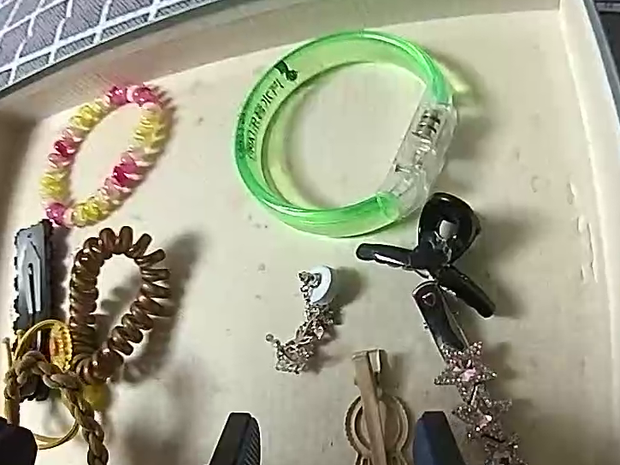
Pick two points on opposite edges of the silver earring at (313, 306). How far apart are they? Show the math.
Physical span ≈ 3.7 cm
Opposite edges: (280, 370), (334, 269)
Span in pixels = √((334 − 280)² + (370 − 269)²) = 115 px
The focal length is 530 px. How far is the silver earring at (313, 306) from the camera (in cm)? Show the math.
Distance = focal length × physical span ÷ span in pixels = 530 × 3.7 ÷ 115 = 17.1 cm
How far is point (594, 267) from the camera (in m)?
0.146
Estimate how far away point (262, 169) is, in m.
0.178
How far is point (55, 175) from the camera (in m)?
0.222
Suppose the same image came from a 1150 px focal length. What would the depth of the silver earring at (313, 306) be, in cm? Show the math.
Distance = focal length × physical span ÷ span in pixels = 1150 × 3.7 ÷ 115 = 37.0 cm
